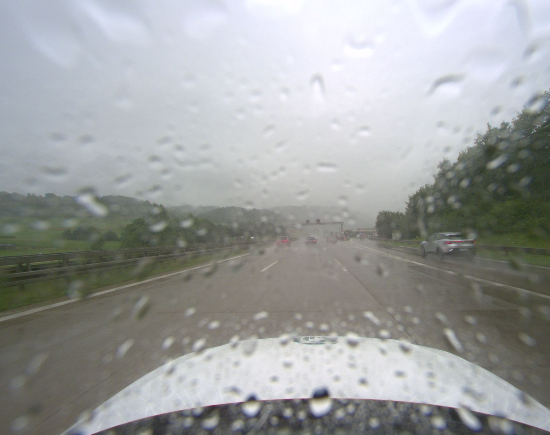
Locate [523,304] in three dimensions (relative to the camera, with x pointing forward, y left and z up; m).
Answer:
(5.00, -5.34, -1.83)

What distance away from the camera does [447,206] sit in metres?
38.6

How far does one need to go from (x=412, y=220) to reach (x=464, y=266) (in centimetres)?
3877

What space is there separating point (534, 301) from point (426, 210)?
42.8 m

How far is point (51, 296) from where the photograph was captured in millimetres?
8109

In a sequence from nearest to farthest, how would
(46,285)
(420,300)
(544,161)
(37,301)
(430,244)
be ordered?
(420,300) → (37,301) → (46,285) → (430,244) → (544,161)

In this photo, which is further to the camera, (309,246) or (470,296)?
(309,246)

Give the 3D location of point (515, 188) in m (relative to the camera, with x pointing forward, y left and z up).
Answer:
(34.01, -34.02, 4.13)

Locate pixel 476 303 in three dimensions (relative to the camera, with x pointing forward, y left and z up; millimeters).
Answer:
(5311, -4470, -1867)

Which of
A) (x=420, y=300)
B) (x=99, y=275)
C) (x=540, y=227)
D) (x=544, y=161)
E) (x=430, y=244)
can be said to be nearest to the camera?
(x=420, y=300)

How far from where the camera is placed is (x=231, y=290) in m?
8.06

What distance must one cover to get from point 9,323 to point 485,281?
12.1 meters

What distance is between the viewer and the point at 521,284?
6825 millimetres

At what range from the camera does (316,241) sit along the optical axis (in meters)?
37.7

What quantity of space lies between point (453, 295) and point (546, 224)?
17968 mm

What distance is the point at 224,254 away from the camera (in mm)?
23442

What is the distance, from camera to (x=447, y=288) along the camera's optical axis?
689cm

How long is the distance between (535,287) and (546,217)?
617 inches

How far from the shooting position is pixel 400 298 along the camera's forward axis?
20.0 feet

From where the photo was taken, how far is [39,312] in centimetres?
680

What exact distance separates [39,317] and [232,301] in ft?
13.2

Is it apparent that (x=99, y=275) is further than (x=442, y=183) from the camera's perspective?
No

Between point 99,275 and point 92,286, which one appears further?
point 99,275
